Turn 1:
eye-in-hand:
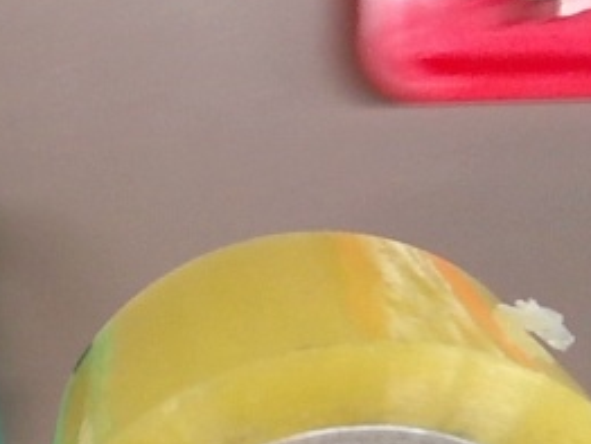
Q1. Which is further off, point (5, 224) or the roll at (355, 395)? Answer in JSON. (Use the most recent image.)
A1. {"value": "point (5, 224)"}

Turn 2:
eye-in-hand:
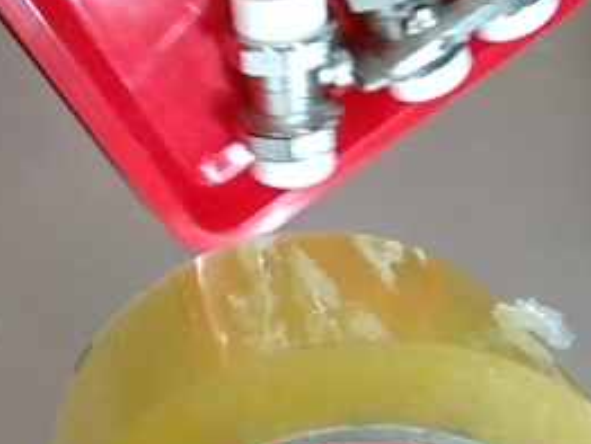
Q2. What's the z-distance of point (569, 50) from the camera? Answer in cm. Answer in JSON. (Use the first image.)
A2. {"value_cm": 55}

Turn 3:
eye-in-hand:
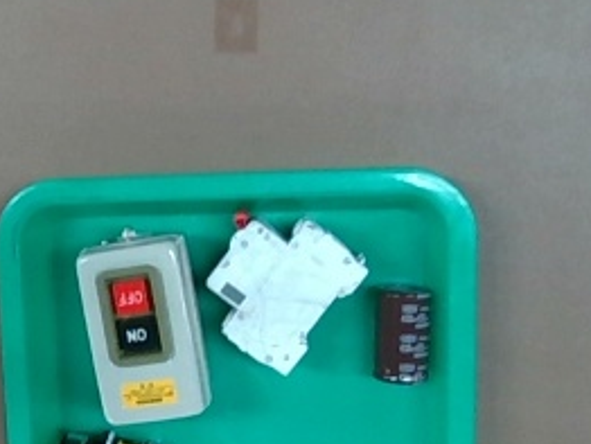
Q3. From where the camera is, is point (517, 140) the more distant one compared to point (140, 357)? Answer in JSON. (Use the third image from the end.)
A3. {"value": true}

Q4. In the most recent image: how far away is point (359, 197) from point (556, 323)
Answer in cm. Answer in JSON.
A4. {"value_cm": 13}

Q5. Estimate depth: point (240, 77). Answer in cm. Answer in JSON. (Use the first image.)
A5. {"value_cm": 48}

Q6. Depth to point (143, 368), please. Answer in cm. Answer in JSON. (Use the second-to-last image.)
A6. {"value_cm": 14}

